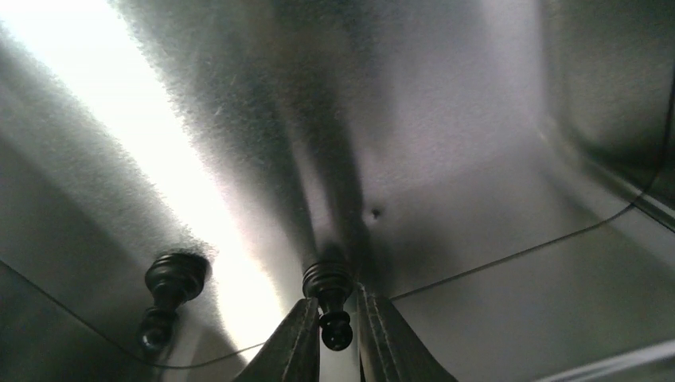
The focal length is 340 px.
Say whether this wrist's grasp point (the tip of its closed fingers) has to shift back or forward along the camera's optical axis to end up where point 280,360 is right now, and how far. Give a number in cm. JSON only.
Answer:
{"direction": "back", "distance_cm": 3.5}

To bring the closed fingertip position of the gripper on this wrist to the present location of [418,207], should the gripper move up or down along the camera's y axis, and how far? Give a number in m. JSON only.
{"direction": "up", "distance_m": 0.030}

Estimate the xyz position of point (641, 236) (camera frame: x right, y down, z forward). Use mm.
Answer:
(88, 12, 98)

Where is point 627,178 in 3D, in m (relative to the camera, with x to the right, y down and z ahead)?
(0.086, -0.005, 0.101)

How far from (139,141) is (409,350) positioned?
0.244 feet

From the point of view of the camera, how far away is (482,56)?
78 millimetres

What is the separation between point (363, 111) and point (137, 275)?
0.268 ft

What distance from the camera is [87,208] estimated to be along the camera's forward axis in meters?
0.087

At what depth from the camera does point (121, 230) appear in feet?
0.303

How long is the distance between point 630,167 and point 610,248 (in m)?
0.025

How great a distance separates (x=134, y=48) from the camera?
0.069 m

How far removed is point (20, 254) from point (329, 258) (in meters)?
0.085

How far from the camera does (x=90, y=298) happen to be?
104mm

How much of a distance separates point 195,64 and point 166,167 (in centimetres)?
2.7

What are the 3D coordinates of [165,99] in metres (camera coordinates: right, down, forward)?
(-0.038, -0.021, 0.075)

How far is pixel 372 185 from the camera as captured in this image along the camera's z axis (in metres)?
0.093

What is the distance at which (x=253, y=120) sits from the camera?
8.0 cm

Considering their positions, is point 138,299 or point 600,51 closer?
point 600,51

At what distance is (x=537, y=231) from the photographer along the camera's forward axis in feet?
0.353

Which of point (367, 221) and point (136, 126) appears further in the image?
point (367, 221)

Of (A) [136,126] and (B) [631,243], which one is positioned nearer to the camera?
(A) [136,126]

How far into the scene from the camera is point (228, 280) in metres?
0.106

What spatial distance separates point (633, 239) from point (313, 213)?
9.4cm

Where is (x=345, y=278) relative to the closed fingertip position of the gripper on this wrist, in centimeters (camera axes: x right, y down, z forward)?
(0.0, -0.8, 1.0)

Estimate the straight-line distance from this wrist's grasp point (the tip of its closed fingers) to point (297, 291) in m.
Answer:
0.023
